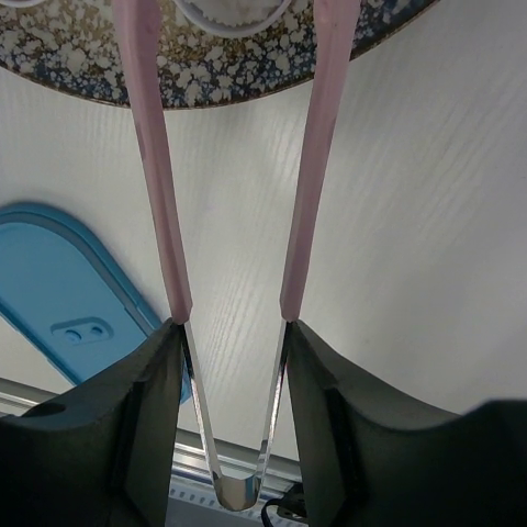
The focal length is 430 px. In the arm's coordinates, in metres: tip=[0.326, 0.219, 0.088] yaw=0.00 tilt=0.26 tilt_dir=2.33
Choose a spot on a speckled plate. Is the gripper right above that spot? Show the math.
Speckled plate: pixel (57, 43)
Spot straight below the gripper: (264, 205)
Error right in the image ~ -0.079 m
Error up in the image ~ 0.074 m
Image right, in the arm's axes = (cos(yaw), sin(yaw)) = (cos(0.00), sin(0.00)) = (1.000, 0.000)
Image up, in the arm's axes = (-sin(yaw), cos(yaw)) = (0.000, 1.000)
Move = error right * image right + error up * image up = -0.079 * (1.000, 0.000) + 0.074 * (0.000, 1.000) = (-0.079, 0.074) m
Goal = tip + move = (0.326, 0.219) + (-0.079, 0.074) = (0.247, 0.293) m
Length of the move = sqrt((-0.079)**2 + 0.074**2) = 0.108 m
Lined up (within 0.02 m)? 0.108 >= 0.02, so no
